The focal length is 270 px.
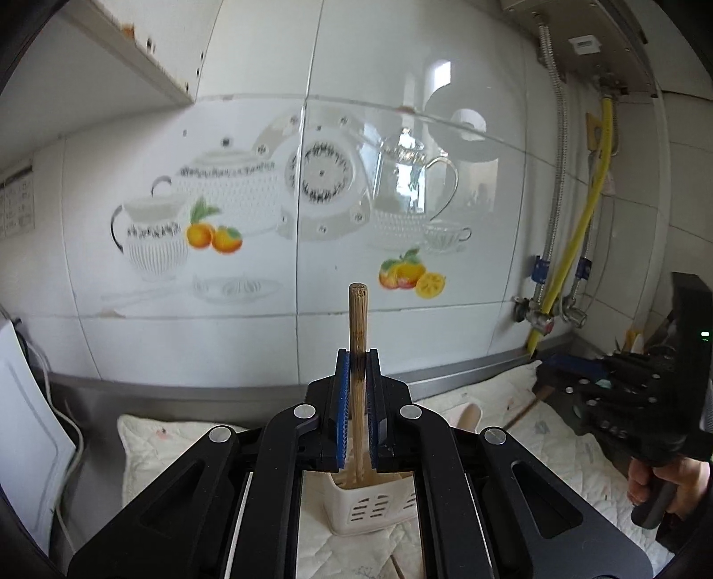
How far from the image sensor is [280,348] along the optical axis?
33.4 centimetres

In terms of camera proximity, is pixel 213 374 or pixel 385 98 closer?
pixel 385 98

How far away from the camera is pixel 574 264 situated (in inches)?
16.43

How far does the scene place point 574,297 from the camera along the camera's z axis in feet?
1.418

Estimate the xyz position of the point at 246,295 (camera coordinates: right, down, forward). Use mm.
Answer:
(-129, 8, 297)

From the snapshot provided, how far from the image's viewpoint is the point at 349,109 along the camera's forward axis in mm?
256

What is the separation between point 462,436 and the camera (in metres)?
0.064

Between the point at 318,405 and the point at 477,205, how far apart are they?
0.352m

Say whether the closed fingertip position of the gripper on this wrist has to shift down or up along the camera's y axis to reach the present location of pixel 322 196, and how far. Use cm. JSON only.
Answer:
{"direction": "up", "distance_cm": 13.4}

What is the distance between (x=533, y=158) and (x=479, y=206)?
150mm

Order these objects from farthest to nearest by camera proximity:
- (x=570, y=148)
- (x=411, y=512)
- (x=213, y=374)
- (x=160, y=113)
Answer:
(x=570, y=148) > (x=213, y=374) > (x=411, y=512) > (x=160, y=113)

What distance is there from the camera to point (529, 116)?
12.45 inches

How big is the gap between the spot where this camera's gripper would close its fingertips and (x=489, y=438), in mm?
81

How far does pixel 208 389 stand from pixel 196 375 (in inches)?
1.02

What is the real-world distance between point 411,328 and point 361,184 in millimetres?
207

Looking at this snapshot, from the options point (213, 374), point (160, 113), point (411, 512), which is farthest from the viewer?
point (213, 374)

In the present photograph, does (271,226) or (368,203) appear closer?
(271,226)

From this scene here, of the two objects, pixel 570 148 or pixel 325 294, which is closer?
pixel 325 294

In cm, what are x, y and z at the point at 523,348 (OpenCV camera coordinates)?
(33.7, 12.6, 48.3)

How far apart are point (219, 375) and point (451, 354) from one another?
0.355 meters

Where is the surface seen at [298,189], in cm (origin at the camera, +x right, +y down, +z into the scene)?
(-6.4, -10.5, 27.4)

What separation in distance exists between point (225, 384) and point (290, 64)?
0.406 metres

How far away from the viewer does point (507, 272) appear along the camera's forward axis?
0.403 meters

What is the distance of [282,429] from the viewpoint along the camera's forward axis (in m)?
0.063

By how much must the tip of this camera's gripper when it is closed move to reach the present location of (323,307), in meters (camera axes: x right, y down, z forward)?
(-0.043, -0.012, 0.201)

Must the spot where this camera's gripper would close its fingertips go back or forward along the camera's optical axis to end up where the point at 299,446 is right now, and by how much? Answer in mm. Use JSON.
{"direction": "back", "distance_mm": 68}

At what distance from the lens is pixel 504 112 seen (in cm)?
30.4
